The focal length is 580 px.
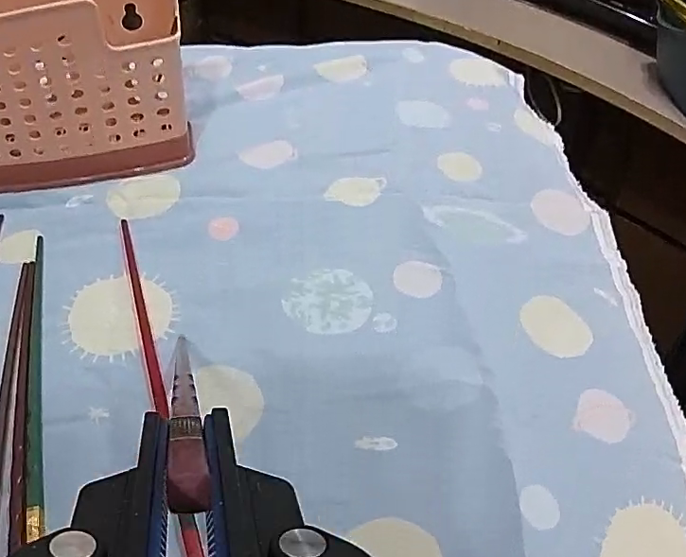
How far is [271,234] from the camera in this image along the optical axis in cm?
37.8

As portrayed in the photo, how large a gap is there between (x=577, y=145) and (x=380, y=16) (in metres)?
0.328

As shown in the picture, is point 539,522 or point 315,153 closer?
point 539,522

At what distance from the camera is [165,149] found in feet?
1.378

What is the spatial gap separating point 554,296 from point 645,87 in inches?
16.94

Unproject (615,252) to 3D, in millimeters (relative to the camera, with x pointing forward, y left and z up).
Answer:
(405, -206, 20)

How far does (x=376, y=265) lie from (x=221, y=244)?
3.89 inches

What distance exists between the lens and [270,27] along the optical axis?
3.221 ft

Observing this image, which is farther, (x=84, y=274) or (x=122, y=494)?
(x=84, y=274)

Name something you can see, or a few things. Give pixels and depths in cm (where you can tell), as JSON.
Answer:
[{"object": "dark brown chopstick", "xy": [185, 408]}, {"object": "pink perforated utensil holder", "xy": [50, 97], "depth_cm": 35.9}, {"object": "table", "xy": [419, 219], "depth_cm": 39.7}, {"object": "curved counter", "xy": [436, 2], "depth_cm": 72.2}]

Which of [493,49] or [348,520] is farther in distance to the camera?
[493,49]

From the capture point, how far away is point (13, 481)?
236mm

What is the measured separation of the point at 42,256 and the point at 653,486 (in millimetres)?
395

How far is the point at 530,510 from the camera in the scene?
0.253 m

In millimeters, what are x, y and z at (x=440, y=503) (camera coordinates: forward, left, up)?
(256, -49, -102)

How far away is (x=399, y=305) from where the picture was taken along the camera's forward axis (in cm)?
34.2

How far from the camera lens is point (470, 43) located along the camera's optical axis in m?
0.687

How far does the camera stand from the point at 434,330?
329 millimetres
